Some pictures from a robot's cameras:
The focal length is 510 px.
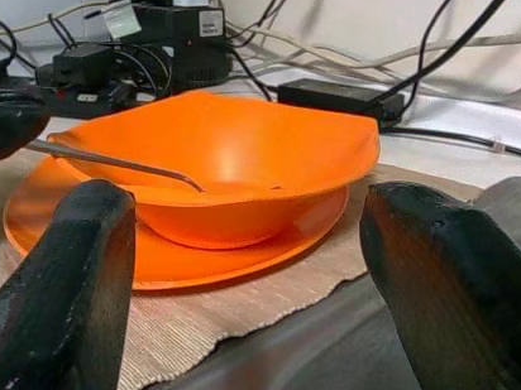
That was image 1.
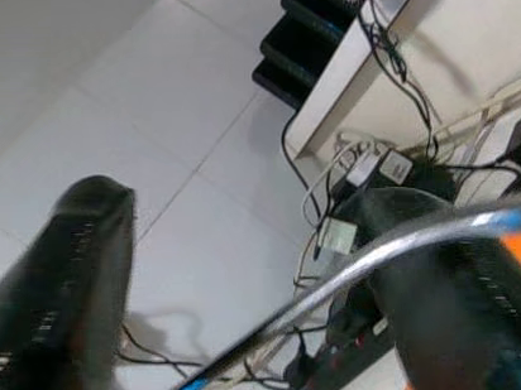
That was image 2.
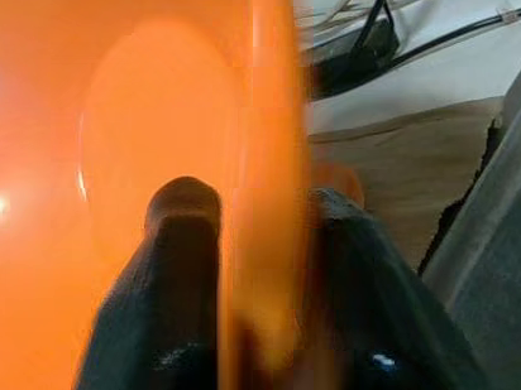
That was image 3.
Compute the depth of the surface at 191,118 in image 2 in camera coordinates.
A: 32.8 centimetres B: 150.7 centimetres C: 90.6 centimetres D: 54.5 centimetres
C
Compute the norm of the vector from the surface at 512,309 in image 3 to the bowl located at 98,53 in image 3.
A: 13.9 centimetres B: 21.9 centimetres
B
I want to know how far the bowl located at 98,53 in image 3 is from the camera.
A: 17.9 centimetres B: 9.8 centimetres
A
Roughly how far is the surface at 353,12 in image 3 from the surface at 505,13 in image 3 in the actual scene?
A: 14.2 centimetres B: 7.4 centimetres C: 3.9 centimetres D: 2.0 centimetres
A
